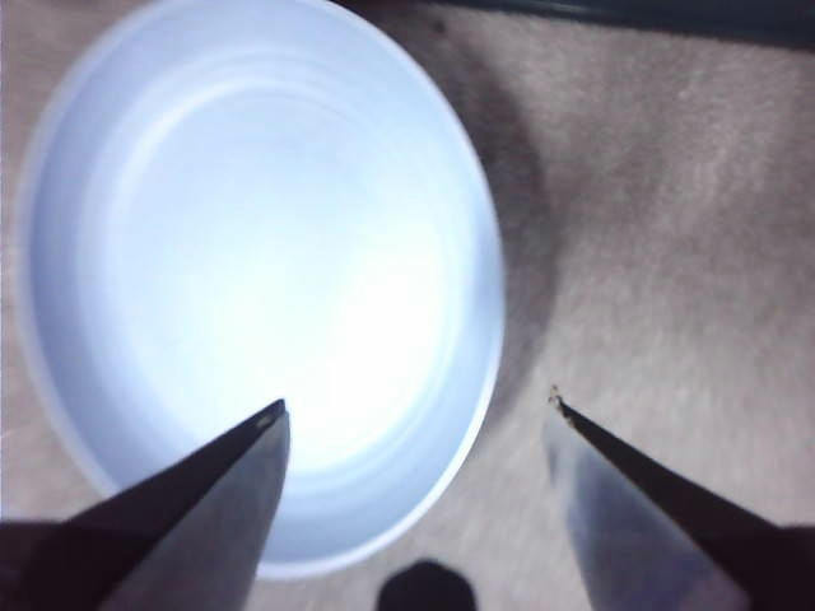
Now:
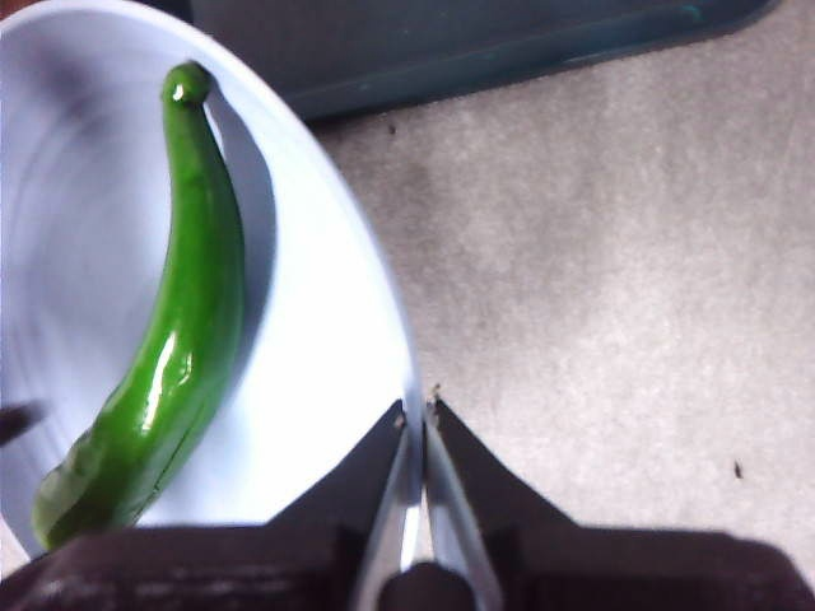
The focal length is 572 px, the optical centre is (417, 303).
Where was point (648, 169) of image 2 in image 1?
[703, 170]
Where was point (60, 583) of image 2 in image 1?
on the gripper
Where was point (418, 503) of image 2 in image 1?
moved
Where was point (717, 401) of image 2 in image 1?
[680, 427]
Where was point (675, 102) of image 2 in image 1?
[758, 108]
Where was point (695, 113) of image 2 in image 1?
[774, 128]
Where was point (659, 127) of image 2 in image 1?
[731, 129]
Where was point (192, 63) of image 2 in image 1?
moved
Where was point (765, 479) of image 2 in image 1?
hidden
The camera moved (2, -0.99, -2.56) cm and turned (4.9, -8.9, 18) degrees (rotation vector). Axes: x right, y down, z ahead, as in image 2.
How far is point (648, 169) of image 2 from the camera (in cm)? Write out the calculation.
Match in image 1: (703, 170)
Lens distortion: small
With the camera's turn undone = (703, 170) rotated by (-4.9, 8.9, -18) degrees = (761, 110)
Shift in x = 761 - 648 = 113 px
Pixels from centre = 761 - 417 = 344 px
Depth = (focal length × move right - pixels from centre × move ahead) / shift = (572 × 2 - 344 × (-2.56)) / 113 = (1144 - (-880.64)) / 113 = 2024.64 / 113 = 17.9 cm
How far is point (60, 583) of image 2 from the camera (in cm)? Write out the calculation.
Match in image 1: it moves with the camera, so can't triangulate
Depth by eye ≈ 5.3 cm
